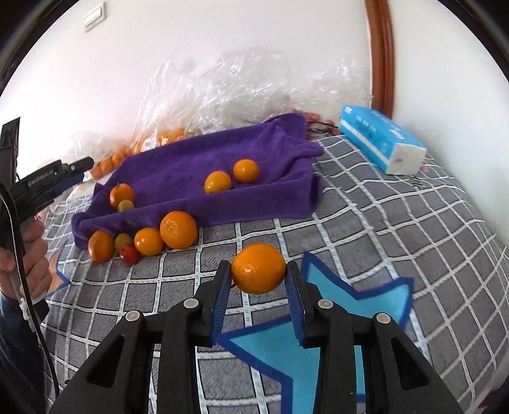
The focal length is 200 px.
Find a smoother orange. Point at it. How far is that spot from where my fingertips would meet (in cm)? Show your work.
Where the fingertips would meet: at (259, 271), depth ~ 12.9 cm
Smoother orange: at (258, 269), depth ~ 10.8 cm
Ahead = object depth - fingertip depth = 10.8 - 12.9 = -2.1 cm
Right of the fingertips ~ -0.1 cm
Down from the fingertips ~ -0.7 cm
Total distance = sqrt(ahead**2 + right**2 + down**2) = sqrt((-2.1)**2 + (-0.1)**2 + (-0.7)**2) = 2.2 cm
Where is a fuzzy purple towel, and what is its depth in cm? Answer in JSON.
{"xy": [167, 177], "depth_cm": 30.6}
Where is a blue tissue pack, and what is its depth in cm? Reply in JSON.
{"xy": [387, 146], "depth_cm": 21.5}
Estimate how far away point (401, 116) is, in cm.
38.9
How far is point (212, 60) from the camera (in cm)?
36.6
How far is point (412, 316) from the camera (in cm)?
10.2
